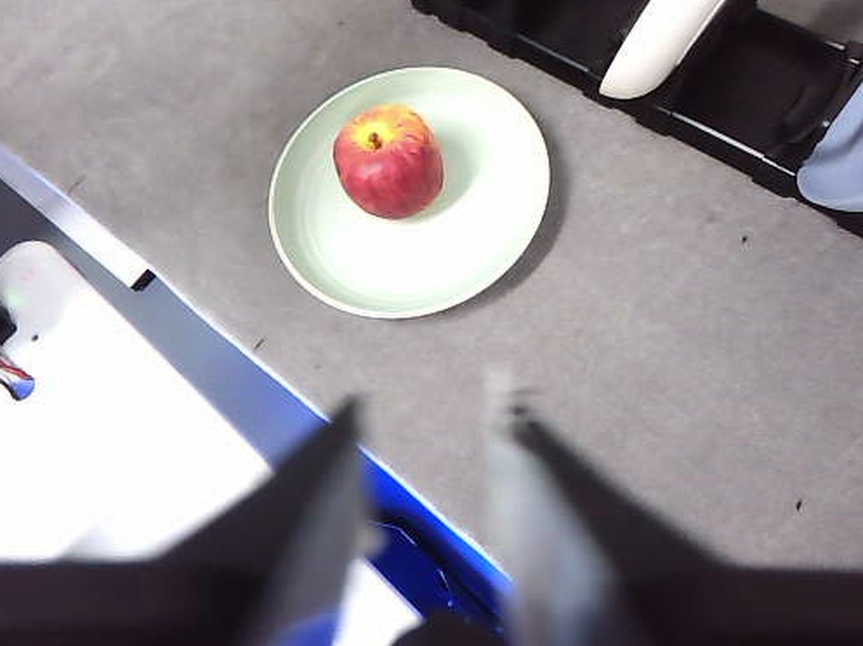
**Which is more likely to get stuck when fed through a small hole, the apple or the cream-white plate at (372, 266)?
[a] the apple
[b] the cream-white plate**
[b] the cream-white plate

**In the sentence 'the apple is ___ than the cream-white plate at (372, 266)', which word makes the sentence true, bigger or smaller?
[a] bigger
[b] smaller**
[b] smaller

